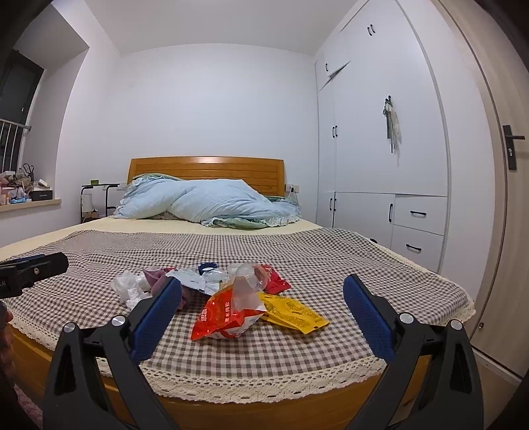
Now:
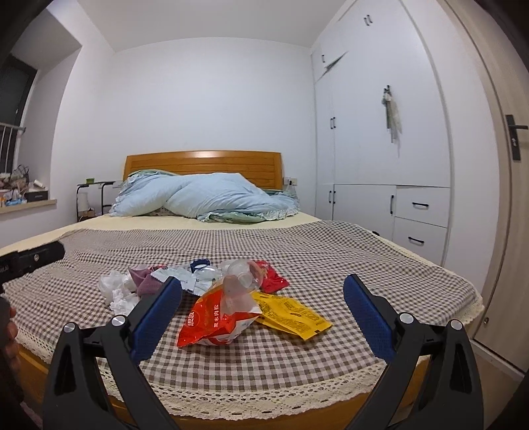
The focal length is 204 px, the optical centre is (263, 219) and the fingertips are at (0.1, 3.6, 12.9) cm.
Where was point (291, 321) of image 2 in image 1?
[293, 318]
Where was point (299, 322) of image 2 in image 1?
[300, 319]
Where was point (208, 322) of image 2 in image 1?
[220, 317]
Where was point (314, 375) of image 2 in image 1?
[313, 364]
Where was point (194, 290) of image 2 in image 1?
[205, 290]
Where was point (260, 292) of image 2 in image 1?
[264, 293]
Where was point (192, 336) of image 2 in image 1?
[205, 330]
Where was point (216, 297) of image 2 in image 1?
[227, 296]
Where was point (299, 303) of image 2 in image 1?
[300, 303]
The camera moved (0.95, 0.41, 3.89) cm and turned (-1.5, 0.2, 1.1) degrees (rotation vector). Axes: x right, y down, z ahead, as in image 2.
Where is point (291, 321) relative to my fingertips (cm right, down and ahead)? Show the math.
Same point in image 1: (293, 318)
Lens distortion: large, but it has little effect on this depth
Without the rotation = (293, 318) rotated by (1.5, -0.2, -1.1) degrees = (294, 311)
Disparity in y = 311 - 321 = -10 px
Pixels from centre = 311 - 219 = 92 px
Depth = (focal length * move down - pixels from centre * move ahead) / disparity = (204 * 0.41 - 92 * 3.89) / (-10) = (83.64 - 357.88) / (-10) = -274.24 / (-10) = 27.4 cm
Right of the camera: about 4.3 cm
Down from the camera: about 15.2 cm
From the fingertips = (right, down, depth) - fingertips = (4.3, 15.2, 27.4) - (0.1, 3.6, 12.9) = (4.2, 11.6, 14.5) cm
Between the fingers? no
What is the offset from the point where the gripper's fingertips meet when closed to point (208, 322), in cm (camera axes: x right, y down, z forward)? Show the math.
Same point in image 1: (220, 317)
Lens distortion: too large to triangulate
Depth by eye: about 23.0 cm
Right of the camera: about -6.9 cm
Down from the camera: about 13.2 cm
From the fingertips = (right, down, depth) - fingertips = (-6.9, 13.2, 23.0) - (0.1, 3.6, 12.9) = (-7.0, 9.6, 10.1) cm
Between the fingers? no
